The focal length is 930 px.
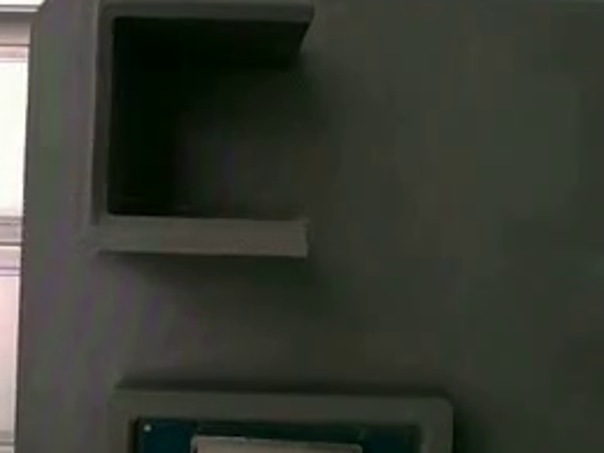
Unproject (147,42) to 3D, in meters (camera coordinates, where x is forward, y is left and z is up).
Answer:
(0.145, 0.025, 0.029)

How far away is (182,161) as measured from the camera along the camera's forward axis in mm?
165

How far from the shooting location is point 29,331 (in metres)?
0.162

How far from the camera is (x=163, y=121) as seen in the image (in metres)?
0.165

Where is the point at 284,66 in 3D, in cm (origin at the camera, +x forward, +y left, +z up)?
(16.6, 0.3, 2.9)

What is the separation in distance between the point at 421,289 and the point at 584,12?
0.194 feet

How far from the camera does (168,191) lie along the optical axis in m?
0.165

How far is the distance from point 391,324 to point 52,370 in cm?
6.1

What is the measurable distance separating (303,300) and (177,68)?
0.047 m

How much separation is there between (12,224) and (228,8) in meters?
0.067

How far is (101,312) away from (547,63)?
9.3 centimetres

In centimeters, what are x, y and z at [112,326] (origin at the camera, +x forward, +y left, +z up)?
(16.4, 3.4, -1.8)

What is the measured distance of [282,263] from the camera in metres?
0.167

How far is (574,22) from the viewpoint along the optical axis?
17.3 cm

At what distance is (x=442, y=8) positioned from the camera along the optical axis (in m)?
0.171

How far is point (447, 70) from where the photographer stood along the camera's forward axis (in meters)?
0.170

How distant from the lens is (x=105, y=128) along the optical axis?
12.5 cm

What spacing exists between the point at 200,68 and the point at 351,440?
2.73 inches
